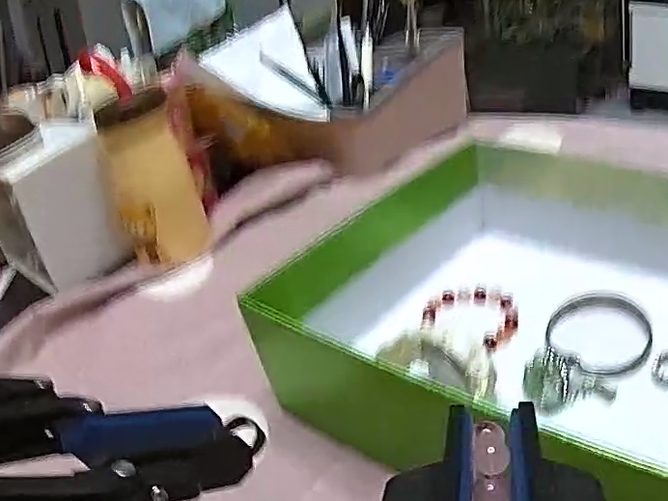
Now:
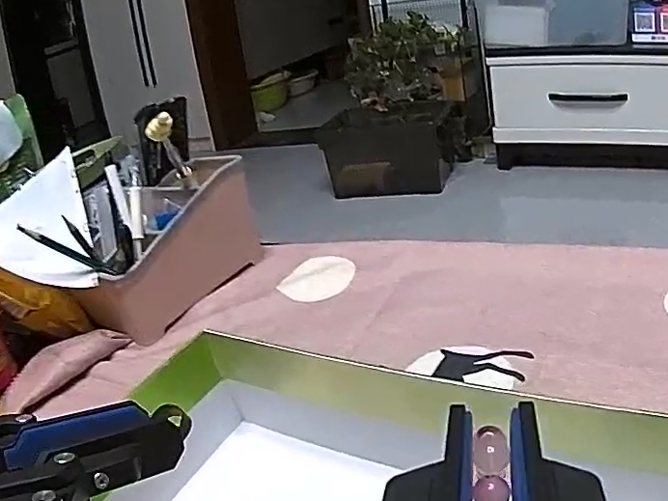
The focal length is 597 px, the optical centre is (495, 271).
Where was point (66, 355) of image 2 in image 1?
[284, 178]
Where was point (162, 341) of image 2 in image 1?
[386, 172]
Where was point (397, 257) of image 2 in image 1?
[596, 132]
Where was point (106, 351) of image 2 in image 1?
[325, 179]
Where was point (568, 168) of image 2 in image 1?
out of view
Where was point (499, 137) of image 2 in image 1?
[634, 80]
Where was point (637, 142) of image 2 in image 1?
out of view
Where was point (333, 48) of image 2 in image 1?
out of view
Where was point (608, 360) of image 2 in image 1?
out of view
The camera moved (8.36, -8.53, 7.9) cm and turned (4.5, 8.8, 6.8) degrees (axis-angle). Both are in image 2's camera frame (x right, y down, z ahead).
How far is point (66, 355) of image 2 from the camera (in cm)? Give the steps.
Match in image 1: (284, 178)
Lens distortion: too large to triangulate
Depth by eye ≈ 38.7 cm
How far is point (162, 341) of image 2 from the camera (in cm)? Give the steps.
Match in image 1: (386, 172)
Lens distortion: too large to triangulate
Depth by eye ≈ 43.5 cm
